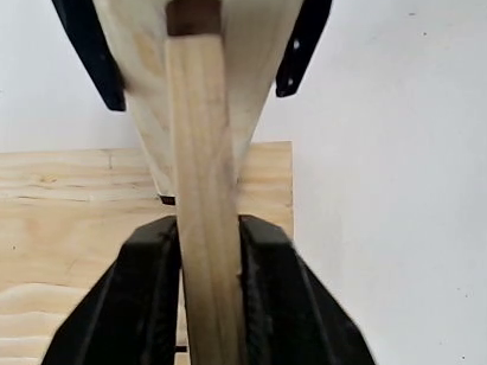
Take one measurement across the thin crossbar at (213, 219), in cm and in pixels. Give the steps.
Actual size ≈ 1.3 cm
Edges: (176, 223), (237, 218)
Size in pixels = sqrt((237 - 176)^2 + (223 - 218)^2) = 61 px
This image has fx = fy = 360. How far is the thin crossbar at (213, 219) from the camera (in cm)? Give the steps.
Depth = focal length * actual size / size in pixels = 360 * 1.3 / 61 = 7.7 cm
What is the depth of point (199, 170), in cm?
7.8
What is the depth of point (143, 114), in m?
0.110
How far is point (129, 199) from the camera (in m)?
0.160
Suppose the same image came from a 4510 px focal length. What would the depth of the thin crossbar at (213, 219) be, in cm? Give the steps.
Depth = focal length * actual size / size in pixels = 4510 * 1.3 / 61 = 96.1 cm
